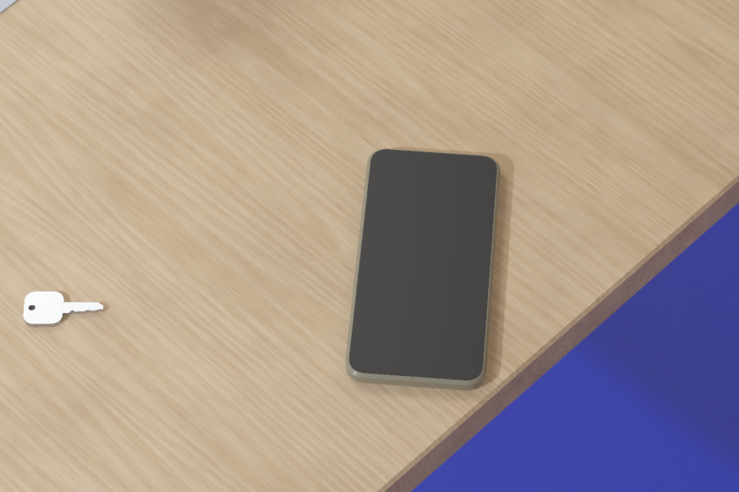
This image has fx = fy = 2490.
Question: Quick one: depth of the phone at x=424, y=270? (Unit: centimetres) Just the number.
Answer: 135

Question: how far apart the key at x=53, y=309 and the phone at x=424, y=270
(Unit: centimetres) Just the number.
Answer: 20

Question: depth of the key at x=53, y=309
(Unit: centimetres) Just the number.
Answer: 134

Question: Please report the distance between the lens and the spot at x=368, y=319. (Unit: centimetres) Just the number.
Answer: 134

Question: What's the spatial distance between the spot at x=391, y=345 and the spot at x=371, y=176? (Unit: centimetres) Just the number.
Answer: 11

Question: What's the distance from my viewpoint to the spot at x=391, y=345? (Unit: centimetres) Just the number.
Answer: 133

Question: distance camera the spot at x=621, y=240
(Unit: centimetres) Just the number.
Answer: 138

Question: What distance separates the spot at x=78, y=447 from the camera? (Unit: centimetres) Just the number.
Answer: 130

